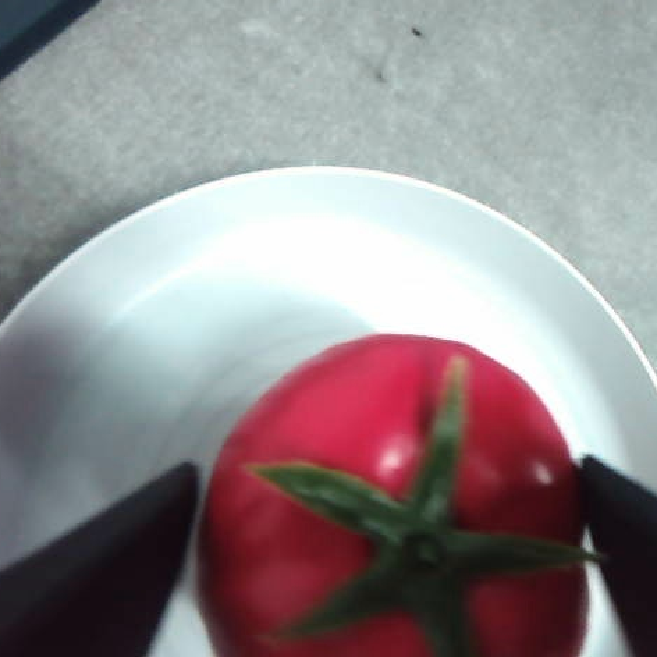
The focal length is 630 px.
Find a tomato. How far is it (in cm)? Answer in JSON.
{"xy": [375, 574], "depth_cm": 9.0}
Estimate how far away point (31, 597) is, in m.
0.077
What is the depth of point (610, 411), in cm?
19.0
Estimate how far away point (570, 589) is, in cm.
10.1
